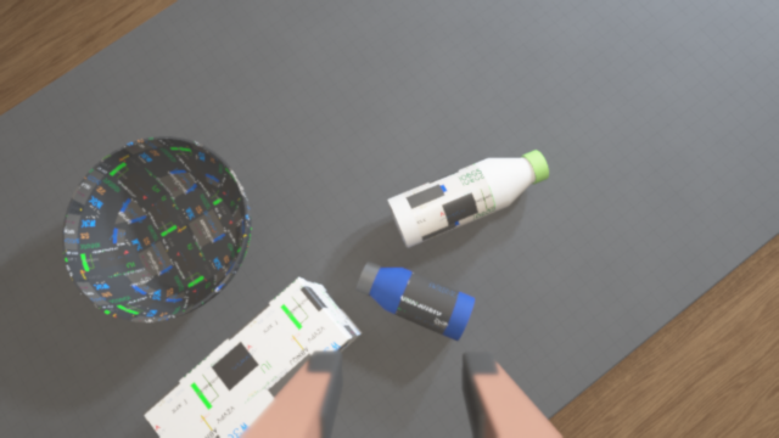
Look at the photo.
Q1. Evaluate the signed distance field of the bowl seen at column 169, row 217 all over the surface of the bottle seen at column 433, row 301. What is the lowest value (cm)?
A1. around 10.4 centimetres

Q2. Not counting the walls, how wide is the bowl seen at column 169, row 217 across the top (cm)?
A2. around 16.3 centimetres

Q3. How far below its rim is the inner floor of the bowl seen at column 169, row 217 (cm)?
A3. around 6.0 centimetres

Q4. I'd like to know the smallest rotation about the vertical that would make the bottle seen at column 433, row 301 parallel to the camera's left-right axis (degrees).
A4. around 23°

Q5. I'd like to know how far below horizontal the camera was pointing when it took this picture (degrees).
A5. around 78°

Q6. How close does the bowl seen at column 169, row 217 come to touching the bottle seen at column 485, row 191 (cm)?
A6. around 12.6 centimetres

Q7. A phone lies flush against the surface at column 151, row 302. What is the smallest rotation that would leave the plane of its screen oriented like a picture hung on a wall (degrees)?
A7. around 33°

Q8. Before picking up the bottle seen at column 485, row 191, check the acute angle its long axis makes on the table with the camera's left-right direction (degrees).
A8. around 22°

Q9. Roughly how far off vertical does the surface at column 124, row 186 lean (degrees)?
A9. around 31°

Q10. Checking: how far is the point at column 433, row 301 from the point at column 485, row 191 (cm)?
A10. around 10.8 centimetres

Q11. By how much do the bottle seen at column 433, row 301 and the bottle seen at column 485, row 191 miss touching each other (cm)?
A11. around 1.9 centimetres

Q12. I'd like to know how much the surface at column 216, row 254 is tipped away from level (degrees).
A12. around 0°

